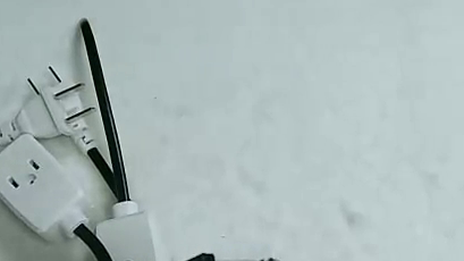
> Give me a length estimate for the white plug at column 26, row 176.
Approx. 5.2cm
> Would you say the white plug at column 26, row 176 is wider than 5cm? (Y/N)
N
